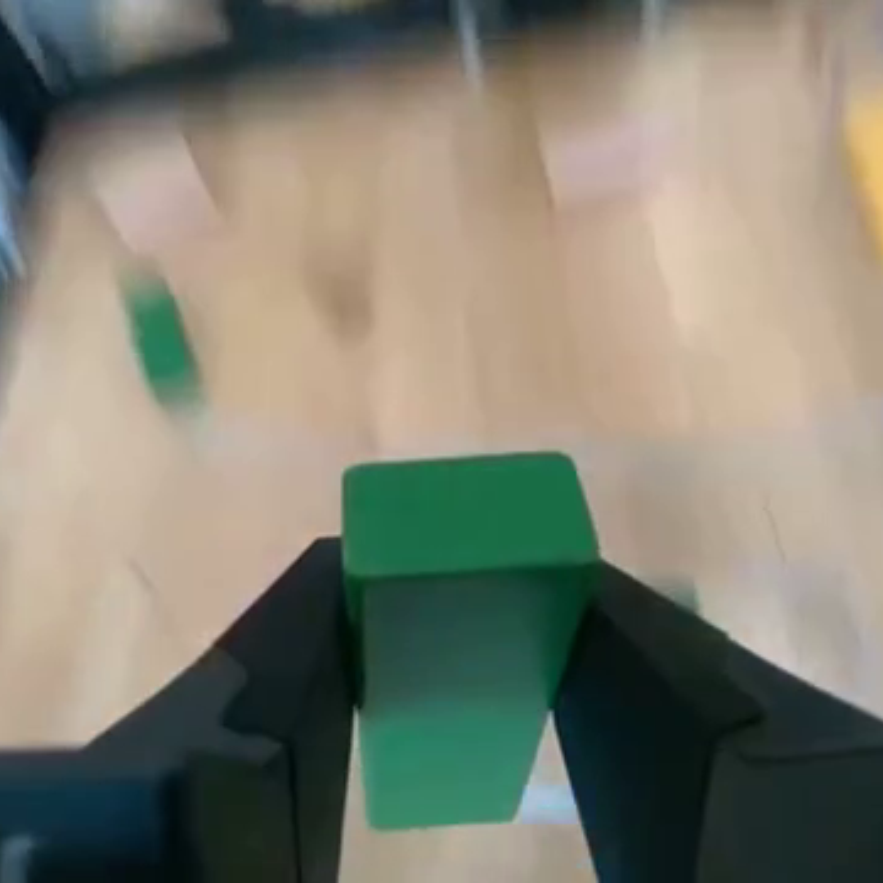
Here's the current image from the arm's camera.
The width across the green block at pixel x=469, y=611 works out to 2.3 cm.
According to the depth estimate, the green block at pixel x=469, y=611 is 8.1 cm from the camera.
